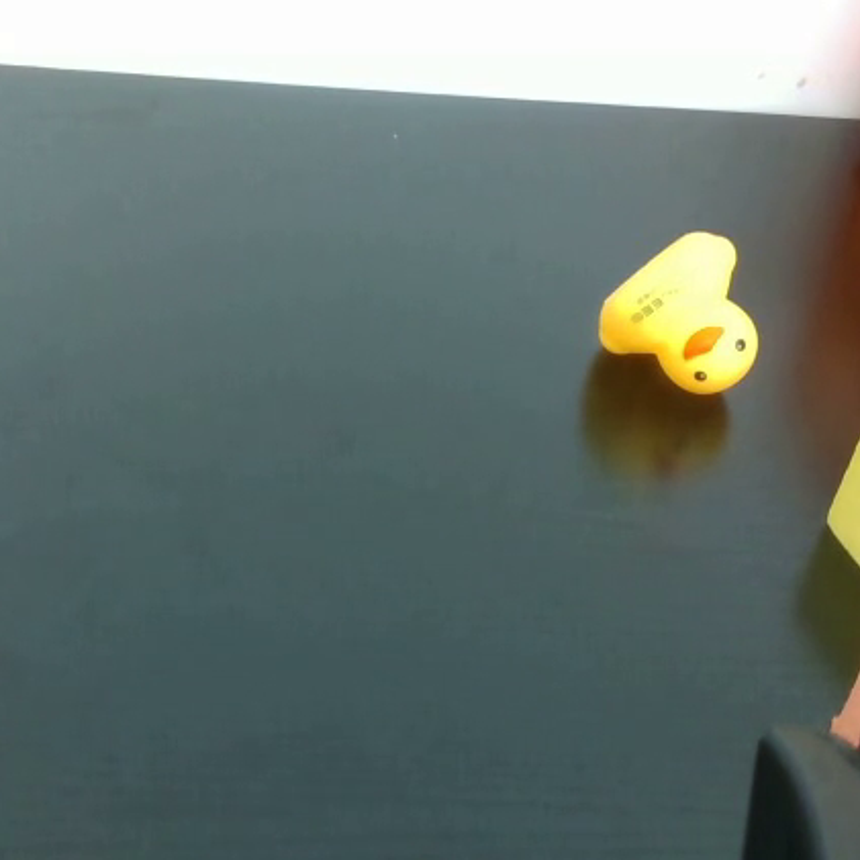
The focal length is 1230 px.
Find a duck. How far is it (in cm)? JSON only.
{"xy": [681, 315], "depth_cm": 37.8}
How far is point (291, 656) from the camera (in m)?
0.298
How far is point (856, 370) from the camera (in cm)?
42.3
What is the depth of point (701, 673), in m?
0.306
